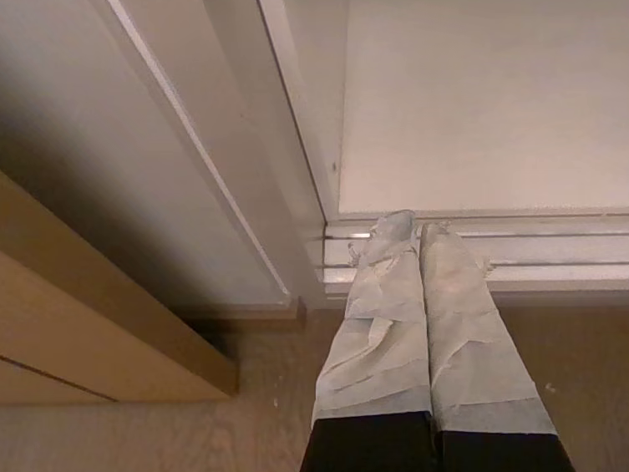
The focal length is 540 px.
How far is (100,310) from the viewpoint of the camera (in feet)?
1.364

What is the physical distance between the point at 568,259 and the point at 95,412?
65.9cm

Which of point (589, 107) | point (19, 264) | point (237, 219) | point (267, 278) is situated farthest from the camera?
point (589, 107)

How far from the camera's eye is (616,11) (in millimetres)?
829

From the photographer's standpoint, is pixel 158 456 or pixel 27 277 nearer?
pixel 27 277

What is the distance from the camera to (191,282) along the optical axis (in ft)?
2.126

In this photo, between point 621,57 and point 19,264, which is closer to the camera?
point 19,264

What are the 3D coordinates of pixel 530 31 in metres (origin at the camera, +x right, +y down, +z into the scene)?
(0.339, -0.321, 0.835)

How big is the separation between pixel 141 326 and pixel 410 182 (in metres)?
0.417

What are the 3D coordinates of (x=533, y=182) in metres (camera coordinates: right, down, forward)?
(0.298, -0.073, 0.717)

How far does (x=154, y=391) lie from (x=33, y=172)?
0.325 metres

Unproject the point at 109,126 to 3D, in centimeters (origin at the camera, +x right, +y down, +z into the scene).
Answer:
(-14.2, -7.6, 39.7)

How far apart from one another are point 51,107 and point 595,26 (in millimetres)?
791

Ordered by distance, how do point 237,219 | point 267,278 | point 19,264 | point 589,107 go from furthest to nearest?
1. point 589,107
2. point 267,278
3. point 237,219
4. point 19,264

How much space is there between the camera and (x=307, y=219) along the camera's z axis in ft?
2.053

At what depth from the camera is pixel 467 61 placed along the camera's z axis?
828mm

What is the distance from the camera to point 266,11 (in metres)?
0.446

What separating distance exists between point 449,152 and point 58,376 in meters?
0.558

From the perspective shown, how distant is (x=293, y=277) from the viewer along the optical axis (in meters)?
0.668

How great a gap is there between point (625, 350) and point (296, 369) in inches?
17.13

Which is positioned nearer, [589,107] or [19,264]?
[19,264]

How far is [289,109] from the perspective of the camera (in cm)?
54.5

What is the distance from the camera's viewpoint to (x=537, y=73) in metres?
0.797
